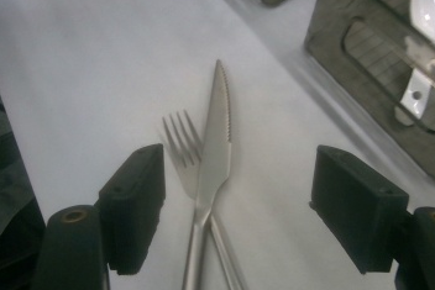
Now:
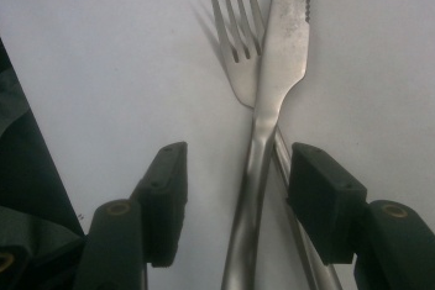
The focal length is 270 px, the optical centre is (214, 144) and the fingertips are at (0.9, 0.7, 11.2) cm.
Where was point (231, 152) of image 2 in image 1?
[181, 232]
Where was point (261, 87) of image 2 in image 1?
[201, 183]
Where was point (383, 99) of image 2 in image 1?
[284, 190]
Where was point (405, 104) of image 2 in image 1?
[299, 193]
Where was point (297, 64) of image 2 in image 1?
[225, 166]
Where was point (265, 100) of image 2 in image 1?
[204, 191]
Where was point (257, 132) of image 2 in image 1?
[198, 215]
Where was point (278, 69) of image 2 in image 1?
[213, 170]
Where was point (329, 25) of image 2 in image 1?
[246, 140]
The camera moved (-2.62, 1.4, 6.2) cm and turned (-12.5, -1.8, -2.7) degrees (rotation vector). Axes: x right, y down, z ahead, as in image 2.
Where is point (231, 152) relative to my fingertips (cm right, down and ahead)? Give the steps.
Same point in image 1: (181, 232)
Lens distortion: small
With the camera's turn undone = (181, 232) rotated by (12.5, 1.8, 2.7) degrees = (188, 169)
Shift in x = 188 - 231 = -43 px
Pixels from centre = 188 - 214 = -26 px
Depth = (focal length × move right - pixels from centre × move ahead) / shift = (270 × (-2.62) - (-26) × 6.2) / (-43) = (-707.4 - (-161.2)) / (-43) = -546.2 / (-43) = 12.7 cm
Right of the camera = (x - centre x) × depth / focal length = (231 - 214) × 12.7 / 270 = 0.8 cm
Down from the camera = (y - centre y) × depth / focal length = (152 - 144) × 12.7 / 270 = 0.4 cm
Offset = (right, down, depth) - fingertips = (0.8, 0.4, 12.7) - (0.9, 0.7, 11.2) = (-0.1, -0.3, 1.5) cm
Would the fingertips close on that exact spot? maybe
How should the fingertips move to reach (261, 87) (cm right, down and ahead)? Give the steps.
Same point in image 1: (201, 183)
Lens distortion: small
With the camera's turn undone = (201, 183) rotated by (12.5, 1.8, 2.7) degrees = (209, 123)
Shift in x = 209 - 261 = -52 px
Pixels from centre = 209 - 214 = -5 px
Depth = (focal length × move right - pixels from centre × move ahead) / shift = (270 × (-2.62) - (-5) × 6.2) / (-52) = (-707.4 - (-31)) / (-52) = -676.4 / (-52) = 13.0 cm
Right of the camera = (x - centre x) × depth / focal length = (261 - 214) × 13.0 / 270 = 2.3 cm
Down from the camera = (y - centre y) × depth / focal length = (87 - 144) × 13.0 / 270 = -2.7 cm
Offset = (right, down, depth) - fingertips = (2.3, -2.7, 13.0) - (0.9, 0.7, 11.2) = (1.4, -3.4, 1.8) cm
Would the fingertips close on that exact spot? no
